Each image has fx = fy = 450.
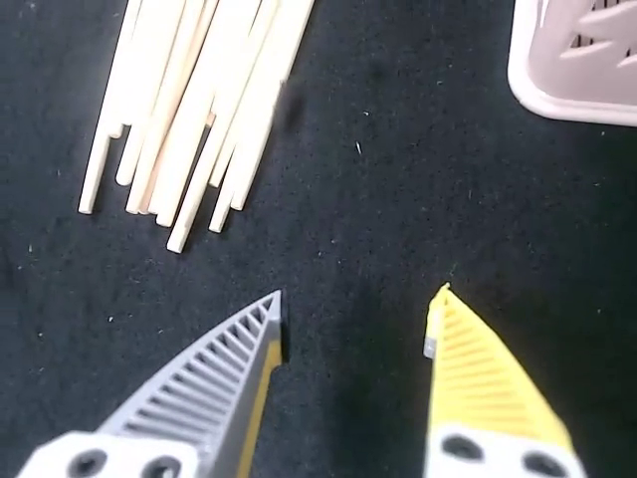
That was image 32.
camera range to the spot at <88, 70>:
20.5cm.
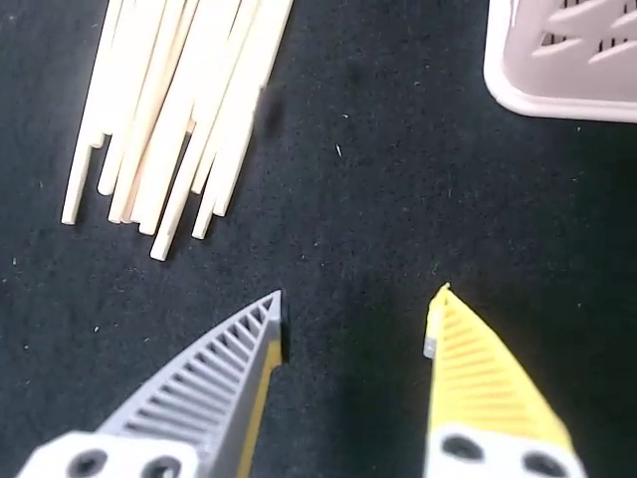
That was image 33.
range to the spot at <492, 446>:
7.9cm.
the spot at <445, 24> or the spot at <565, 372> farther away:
The spot at <445, 24>.
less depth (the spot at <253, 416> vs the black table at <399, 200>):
The spot at <253, 416>.
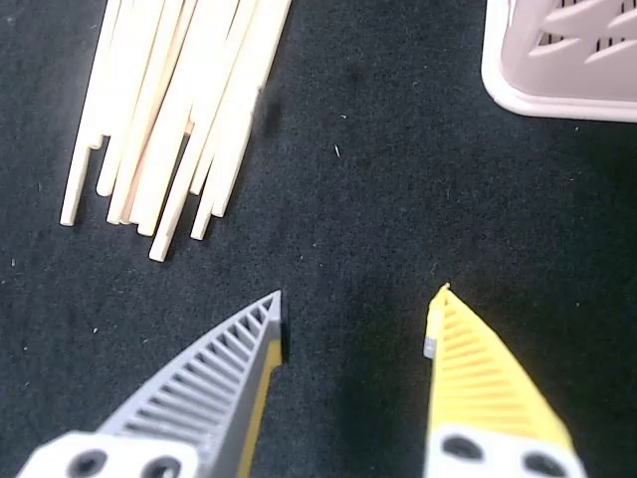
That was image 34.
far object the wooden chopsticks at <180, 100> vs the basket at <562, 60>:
The wooden chopsticks.
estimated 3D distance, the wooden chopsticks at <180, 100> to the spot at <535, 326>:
15.7cm.
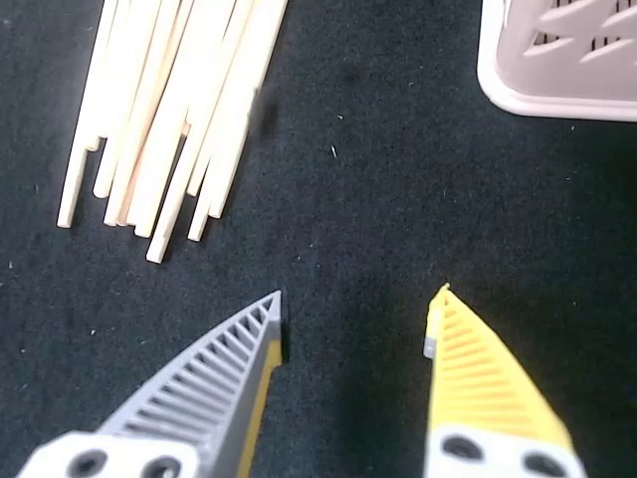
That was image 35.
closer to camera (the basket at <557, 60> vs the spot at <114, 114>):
The basket at <557, 60>.
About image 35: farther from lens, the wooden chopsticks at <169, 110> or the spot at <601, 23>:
The wooden chopsticks at <169, 110>.
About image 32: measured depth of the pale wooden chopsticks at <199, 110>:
18.4cm.
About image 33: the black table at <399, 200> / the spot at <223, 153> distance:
7.0cm.
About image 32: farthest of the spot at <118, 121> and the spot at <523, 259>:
The spot at <118, 121>.
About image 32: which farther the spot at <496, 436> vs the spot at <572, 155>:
The spot at <572, 155>.
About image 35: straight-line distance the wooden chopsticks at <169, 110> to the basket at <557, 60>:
14.3cm.
